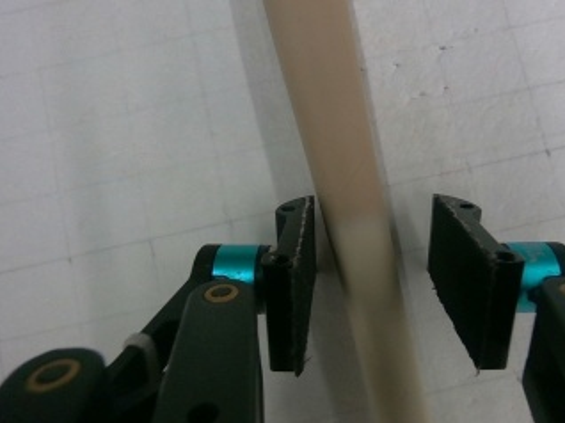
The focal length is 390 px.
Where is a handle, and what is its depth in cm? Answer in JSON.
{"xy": [331, 134], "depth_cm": 8.9}
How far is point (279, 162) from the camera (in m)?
0.111
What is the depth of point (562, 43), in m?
0.113
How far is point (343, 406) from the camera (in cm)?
10.4
